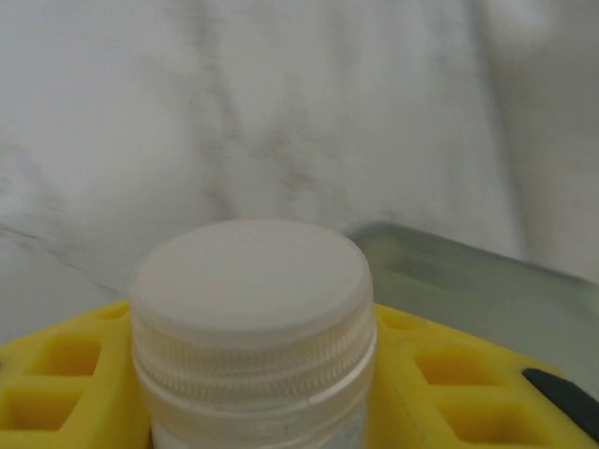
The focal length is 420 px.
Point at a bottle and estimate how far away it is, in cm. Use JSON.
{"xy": [253, 323], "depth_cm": 5.9}
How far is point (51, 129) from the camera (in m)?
0.18
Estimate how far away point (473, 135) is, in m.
0.41
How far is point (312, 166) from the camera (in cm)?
28.5
